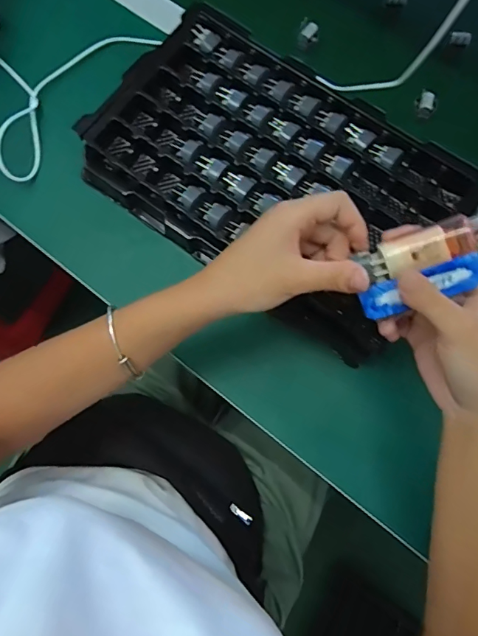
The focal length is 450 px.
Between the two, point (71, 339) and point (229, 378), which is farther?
point (229, 378)

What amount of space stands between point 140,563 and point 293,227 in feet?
0.763

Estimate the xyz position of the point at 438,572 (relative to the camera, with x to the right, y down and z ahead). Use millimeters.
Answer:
(153, 195, 355)

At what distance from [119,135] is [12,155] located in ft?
0.400

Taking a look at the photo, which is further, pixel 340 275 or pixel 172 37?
pixel 172 37

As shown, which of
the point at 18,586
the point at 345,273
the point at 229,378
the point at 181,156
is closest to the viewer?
the point at 18,586

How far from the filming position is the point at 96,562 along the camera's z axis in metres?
0.250

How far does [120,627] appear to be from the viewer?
22.6cm

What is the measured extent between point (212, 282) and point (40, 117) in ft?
1.106

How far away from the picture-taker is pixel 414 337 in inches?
14.30

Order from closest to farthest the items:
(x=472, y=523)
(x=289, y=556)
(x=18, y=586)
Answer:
(x=18, y=586) → (x=472, y=523) → (x=289, y=556)

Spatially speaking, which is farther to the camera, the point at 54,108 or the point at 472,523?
the point at 54,108

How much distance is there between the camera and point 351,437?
1.538ft

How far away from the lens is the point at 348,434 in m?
0.470

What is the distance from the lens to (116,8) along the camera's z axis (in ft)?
1.892

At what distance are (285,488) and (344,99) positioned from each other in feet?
1.423

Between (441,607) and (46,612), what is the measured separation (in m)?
0.296

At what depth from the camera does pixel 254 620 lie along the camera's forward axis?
293mm

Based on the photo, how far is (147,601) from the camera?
0.248 m

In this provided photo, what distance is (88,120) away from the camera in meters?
0.428

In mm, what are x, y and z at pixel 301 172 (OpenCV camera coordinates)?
(61, -143, 433)

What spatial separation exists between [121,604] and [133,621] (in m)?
0.010

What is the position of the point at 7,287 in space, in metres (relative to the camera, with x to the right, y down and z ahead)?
(-0.408, -0.054, 0.777)
